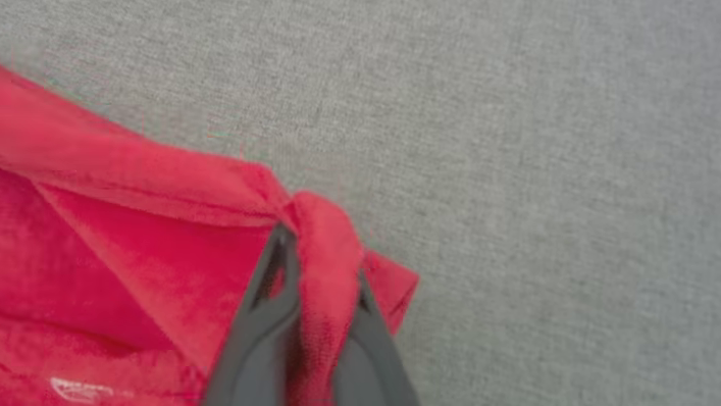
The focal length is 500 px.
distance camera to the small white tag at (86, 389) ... 5.6 inches
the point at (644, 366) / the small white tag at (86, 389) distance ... 6.9 inches
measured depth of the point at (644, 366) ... 6.6 inches
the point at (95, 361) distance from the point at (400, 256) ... 4.1 inches
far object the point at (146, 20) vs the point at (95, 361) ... the point at (146, 20)
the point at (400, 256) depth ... 6.7 inches
